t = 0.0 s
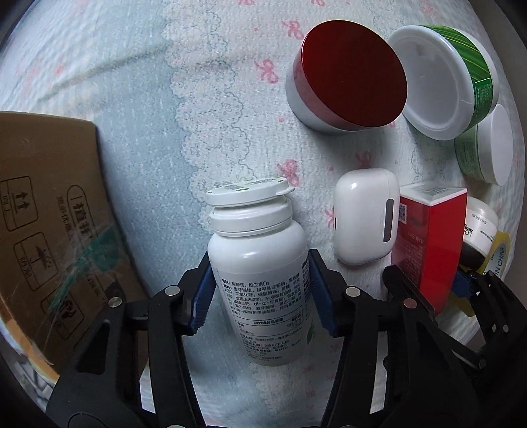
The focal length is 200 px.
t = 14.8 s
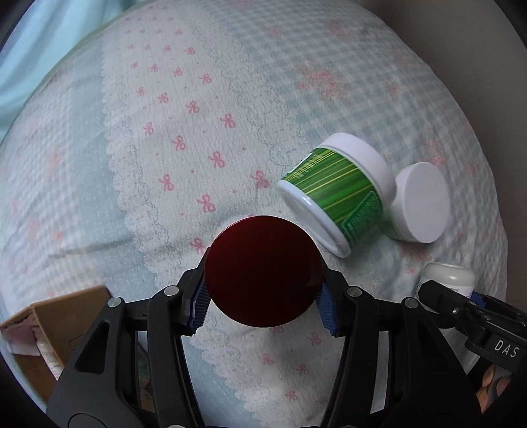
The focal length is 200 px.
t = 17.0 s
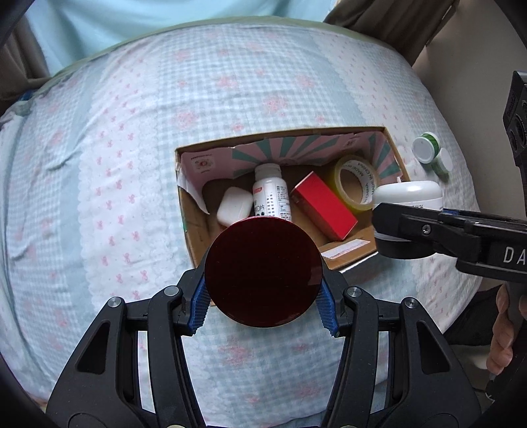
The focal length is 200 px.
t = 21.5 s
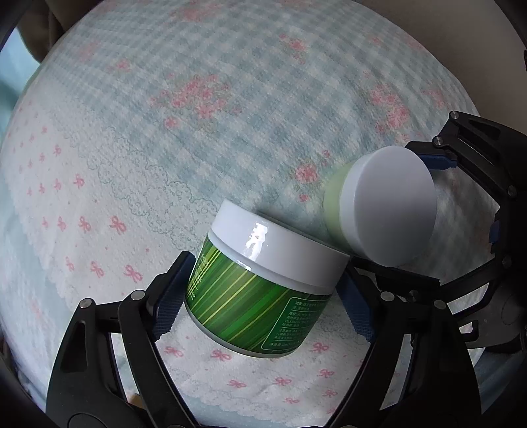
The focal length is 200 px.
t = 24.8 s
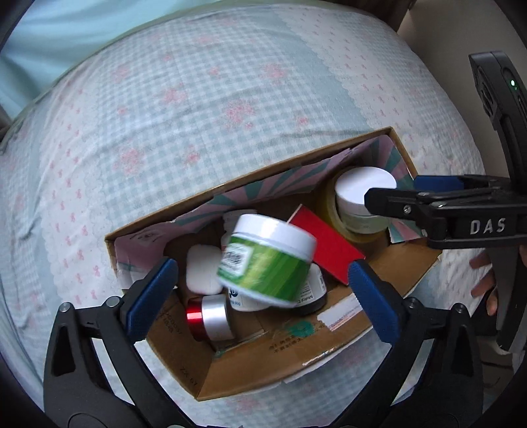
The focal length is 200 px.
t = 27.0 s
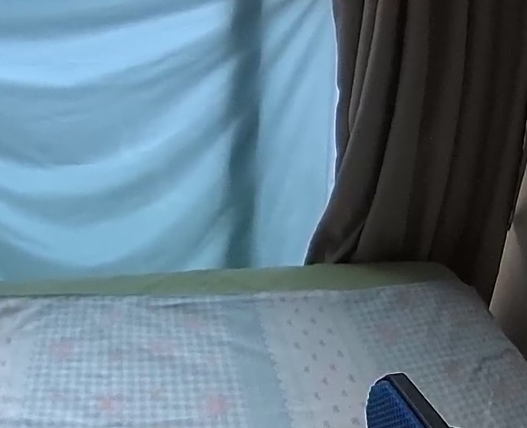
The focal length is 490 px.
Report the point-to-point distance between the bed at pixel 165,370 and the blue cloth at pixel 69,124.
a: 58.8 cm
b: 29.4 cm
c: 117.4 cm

a

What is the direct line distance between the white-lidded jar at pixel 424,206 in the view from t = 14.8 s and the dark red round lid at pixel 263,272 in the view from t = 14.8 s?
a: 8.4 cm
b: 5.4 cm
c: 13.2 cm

c

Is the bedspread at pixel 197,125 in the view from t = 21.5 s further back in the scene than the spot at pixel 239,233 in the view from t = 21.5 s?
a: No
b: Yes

b

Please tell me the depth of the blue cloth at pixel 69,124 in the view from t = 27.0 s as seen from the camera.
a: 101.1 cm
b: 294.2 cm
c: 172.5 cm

a

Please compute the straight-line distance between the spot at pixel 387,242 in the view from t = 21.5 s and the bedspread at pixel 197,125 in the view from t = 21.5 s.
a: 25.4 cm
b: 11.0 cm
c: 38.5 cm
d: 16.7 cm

b

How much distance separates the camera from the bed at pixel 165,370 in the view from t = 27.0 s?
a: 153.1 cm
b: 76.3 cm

b

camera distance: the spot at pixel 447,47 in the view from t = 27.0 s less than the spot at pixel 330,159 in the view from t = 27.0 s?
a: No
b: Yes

b

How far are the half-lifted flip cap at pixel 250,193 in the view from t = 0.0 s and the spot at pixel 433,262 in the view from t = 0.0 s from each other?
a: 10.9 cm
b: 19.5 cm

a

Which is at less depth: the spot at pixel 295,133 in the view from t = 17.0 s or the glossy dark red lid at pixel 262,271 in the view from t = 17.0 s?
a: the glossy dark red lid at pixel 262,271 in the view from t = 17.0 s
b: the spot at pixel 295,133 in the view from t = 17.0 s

a

